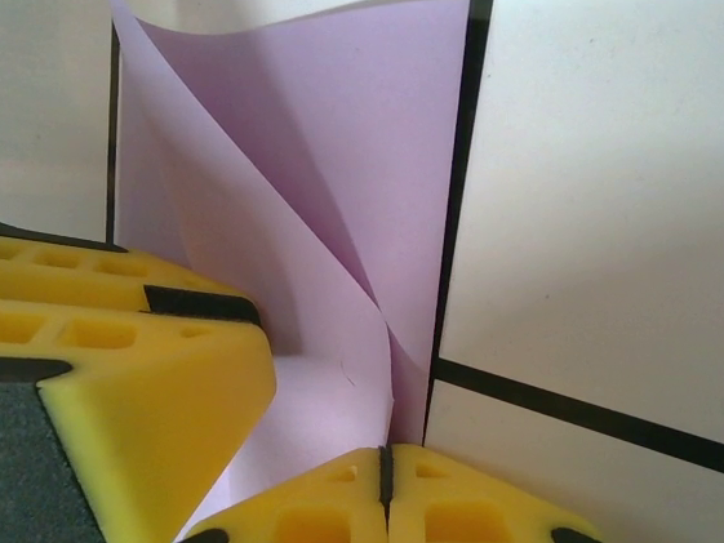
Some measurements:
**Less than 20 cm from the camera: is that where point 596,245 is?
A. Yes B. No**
A. Yes

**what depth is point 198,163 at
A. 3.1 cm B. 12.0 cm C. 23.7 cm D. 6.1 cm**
B. 12.0 cm

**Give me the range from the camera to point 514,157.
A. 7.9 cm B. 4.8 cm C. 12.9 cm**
A. 7.9 cm

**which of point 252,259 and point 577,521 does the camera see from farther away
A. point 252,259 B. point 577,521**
A. point 252,259

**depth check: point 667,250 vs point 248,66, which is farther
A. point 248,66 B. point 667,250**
A. point 248,66

